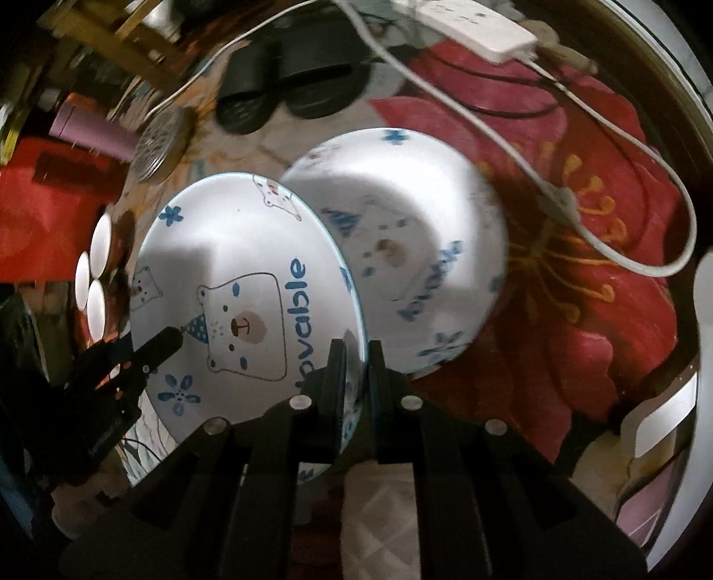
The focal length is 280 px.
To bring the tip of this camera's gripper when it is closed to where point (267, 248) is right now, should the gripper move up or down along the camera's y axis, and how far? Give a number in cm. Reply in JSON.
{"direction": "up", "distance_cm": 5.8}

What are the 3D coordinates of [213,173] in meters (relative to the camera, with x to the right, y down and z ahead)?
(-0.176, -0.141, 0.297)

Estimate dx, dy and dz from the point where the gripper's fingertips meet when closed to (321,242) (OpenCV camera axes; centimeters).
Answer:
(-1.6, -5.7, 0.3)

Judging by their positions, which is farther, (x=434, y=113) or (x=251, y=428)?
(x=434, y=113)

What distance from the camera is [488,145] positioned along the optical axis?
8.09 inches

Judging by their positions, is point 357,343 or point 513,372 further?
point 513,372

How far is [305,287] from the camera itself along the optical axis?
14.5 centimetres

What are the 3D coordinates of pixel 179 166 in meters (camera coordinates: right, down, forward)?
(-0.258, -0.176, 0.323)

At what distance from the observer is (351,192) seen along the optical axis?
21.7cm

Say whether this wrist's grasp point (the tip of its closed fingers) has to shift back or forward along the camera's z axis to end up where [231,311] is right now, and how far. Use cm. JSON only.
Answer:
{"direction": "forward", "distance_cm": 3.8}

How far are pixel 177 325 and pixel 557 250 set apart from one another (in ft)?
1.032

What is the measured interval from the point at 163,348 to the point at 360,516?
7.50 inches

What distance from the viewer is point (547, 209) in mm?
188

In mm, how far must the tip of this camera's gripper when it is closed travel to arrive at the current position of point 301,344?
33

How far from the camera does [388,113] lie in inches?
9.27

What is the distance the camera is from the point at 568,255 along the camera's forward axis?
0.180 m

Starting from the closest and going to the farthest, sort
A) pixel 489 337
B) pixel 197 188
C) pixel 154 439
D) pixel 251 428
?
pixel 251 428 → pixel 197 188 → pixel 489 337 → pixel 154 439

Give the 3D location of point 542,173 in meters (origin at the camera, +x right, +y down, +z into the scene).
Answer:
(0.174, -0.101, 0.190)

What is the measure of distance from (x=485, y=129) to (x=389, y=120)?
9.5 centimetres

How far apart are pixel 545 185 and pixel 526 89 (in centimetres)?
13.6

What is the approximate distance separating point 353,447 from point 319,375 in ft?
0.579

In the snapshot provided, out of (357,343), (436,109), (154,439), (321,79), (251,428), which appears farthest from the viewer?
(154,439)

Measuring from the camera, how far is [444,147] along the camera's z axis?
0.163 meters

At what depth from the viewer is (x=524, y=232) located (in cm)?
19.4

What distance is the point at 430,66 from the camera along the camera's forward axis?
224mm

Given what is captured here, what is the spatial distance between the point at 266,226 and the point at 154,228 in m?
0.085

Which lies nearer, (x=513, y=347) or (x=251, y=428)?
(x=251, y=428)
